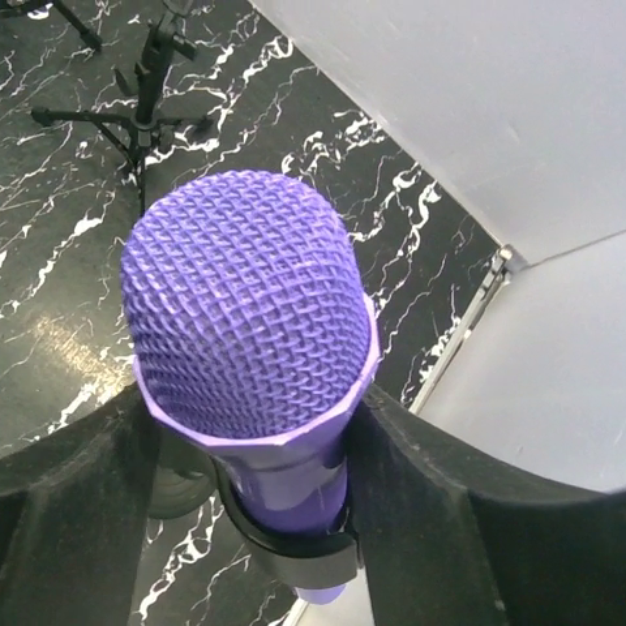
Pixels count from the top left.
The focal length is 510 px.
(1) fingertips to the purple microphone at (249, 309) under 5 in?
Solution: Yes.
